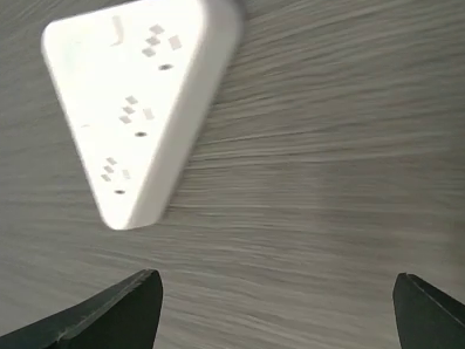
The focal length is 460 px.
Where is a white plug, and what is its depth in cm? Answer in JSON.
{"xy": [137, 67], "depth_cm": 23.6}
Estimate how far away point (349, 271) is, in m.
0.21
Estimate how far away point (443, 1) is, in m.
0.17
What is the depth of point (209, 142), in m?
0.26
